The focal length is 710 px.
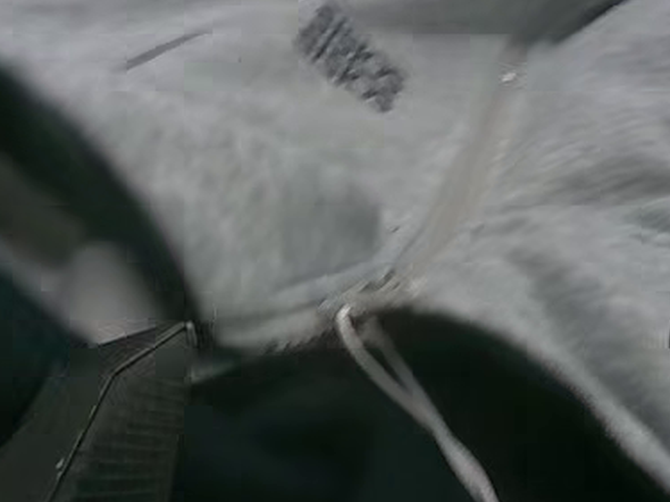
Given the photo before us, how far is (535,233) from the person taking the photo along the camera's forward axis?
15.1 cm

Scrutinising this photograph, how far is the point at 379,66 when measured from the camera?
0.218m

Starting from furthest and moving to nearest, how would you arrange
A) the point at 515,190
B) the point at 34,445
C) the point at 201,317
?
1. the point at 515,190
2. the point at 201,317
3. the point at 34,445

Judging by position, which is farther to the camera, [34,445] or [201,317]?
[201,317]

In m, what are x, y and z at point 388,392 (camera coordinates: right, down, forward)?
(0.009, 0.024, 0.119)

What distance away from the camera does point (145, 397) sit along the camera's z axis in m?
0.083

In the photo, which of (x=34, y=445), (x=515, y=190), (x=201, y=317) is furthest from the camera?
(x=515, y=190)

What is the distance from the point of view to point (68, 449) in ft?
0.218

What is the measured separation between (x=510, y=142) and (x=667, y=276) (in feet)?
0.230

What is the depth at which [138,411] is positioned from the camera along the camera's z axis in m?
0.081

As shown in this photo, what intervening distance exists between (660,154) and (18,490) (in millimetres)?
165

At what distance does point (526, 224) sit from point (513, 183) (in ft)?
0.088

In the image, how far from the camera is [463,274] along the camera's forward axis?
0.137m

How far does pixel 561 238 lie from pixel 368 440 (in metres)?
0.064

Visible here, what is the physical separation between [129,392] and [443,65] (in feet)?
0.578

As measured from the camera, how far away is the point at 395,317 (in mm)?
126

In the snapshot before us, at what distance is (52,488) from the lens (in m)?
0.062

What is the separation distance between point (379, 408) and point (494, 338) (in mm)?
23

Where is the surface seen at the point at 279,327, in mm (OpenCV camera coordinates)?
(-10, 14, 128)

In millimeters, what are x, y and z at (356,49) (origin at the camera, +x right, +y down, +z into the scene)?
(7, -61, 219)

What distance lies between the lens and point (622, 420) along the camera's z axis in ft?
0.350
